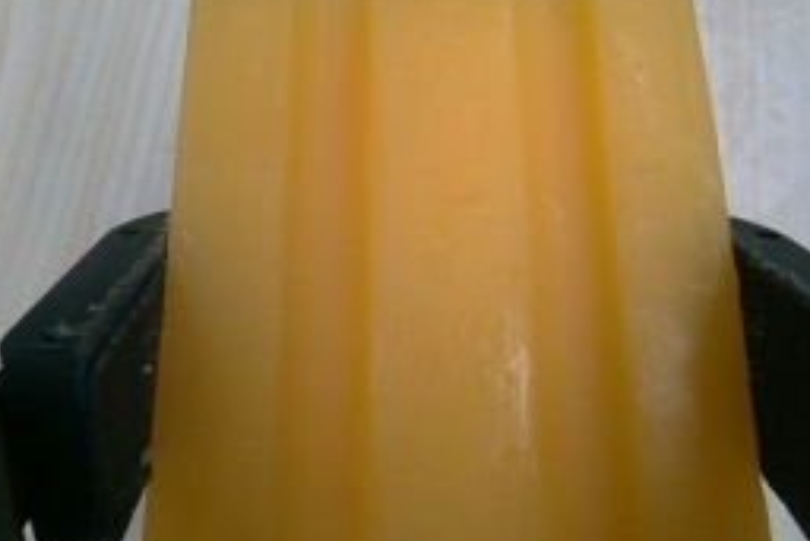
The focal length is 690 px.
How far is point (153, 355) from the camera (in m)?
0.079
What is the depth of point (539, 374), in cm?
7.7
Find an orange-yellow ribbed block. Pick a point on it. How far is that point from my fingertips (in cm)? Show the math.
Where the fingertips would meet: pixel (438, 248), depth: about 11.2 cm
Orange-yellow ribbed block: pixel (454, 384), depth: about 7.6 cm
Ahead = object depth - fingertip depth = 7.6 - 11.2 = -3.6 cm
Right of the fingertips: about -0.2 cm
Down from the fingertips: about 1.3 cm
Distance = sqrt(ahead^2 + right^2 + down^2) = sqrt((-3.6)^2 + (-0.2)^2 + 1.3^2) = 3.8 cm
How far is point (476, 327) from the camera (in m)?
0.078
